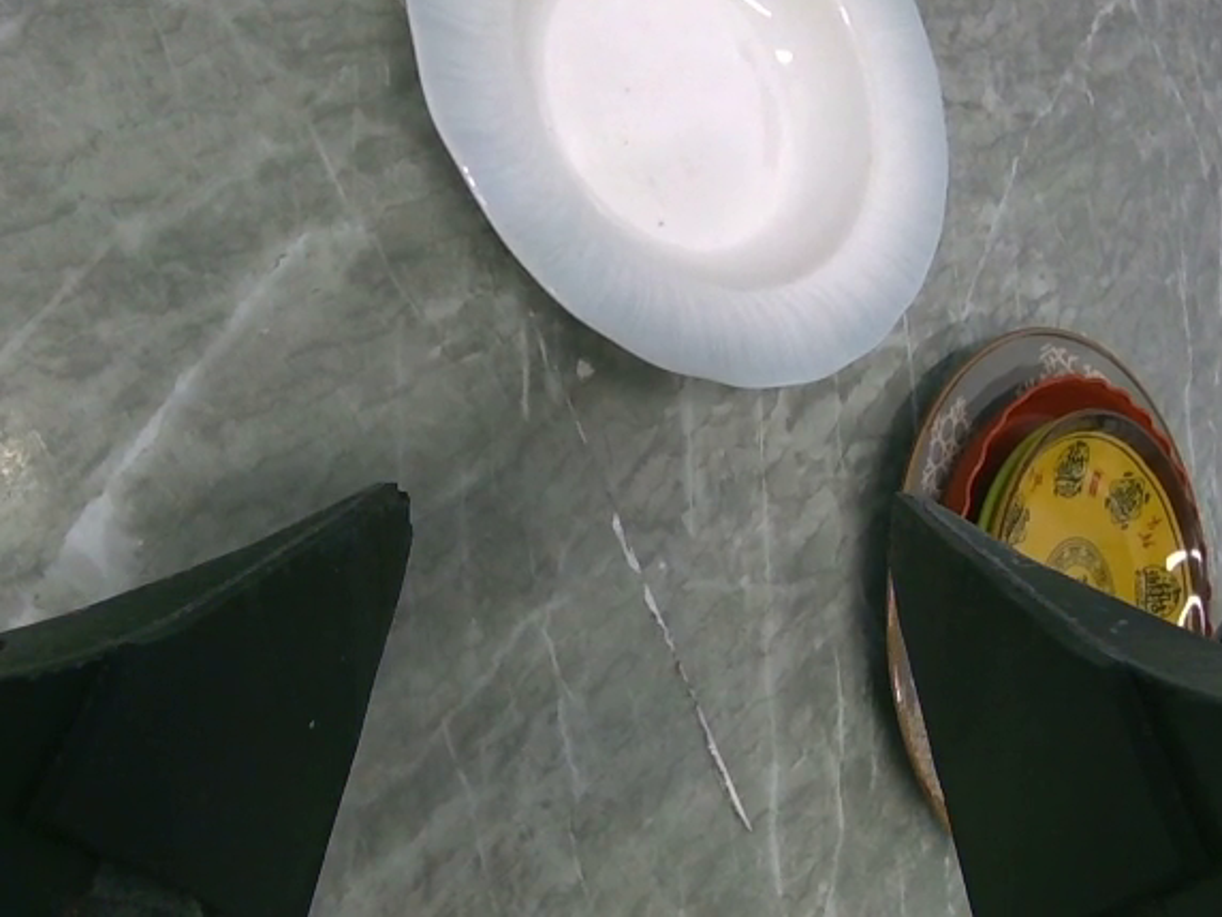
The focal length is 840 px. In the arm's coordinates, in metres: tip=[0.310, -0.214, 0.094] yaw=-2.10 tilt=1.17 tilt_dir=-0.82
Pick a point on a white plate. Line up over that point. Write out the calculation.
White plate: pixel (680, 88)
Spot straight below the gripper: (480, 527)
Gap right in the picture ~ 0.050 m
Gap up in the picture ~ 0.136 m
Picture right, in the arm's axes = (cos(yaw), sin(yaw)) = (cos(-2.10), sin(-2.10)) = (-0.505, -0.863)
Picture up, in the arm's axes = (-sin(yaw), cos(yaw)) = (0.863, -0.505)
Move = gap right * picture right + gap up * picture up = 0.050 * (-0.505, -0.863) + 0.136 * (0.863, -0.505) = (0.092, -0.112) m
Target = tip + move = (0.310, -0.214) + (0.092, -0.112) = (0.402, -0.326) m
Distance to move = sqrt(0.092**2 + (-0.112)**2) = 0.145 m
Already lined up (within 0.02 m)? 0.145 >= 0.02, so no
